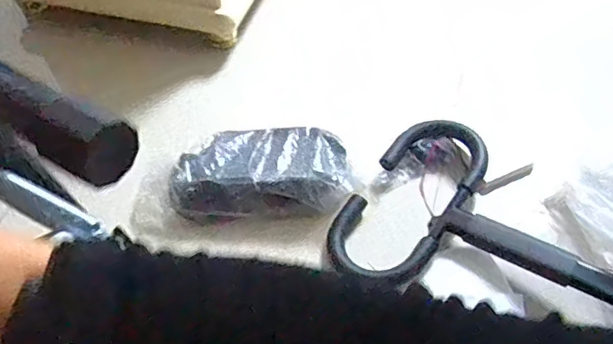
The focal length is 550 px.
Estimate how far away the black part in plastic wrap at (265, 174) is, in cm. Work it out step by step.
Edge pixels: (168, 194), (360, 181)
Physical size ≈ 35.6 cm
Size in pixels = √((360 − 168)² + (194 − 181)²) = 192 px
Depth = focal length × physical size ÷ size in pixels = 550 × 35.6 ÷ 192 = 102.0 cm
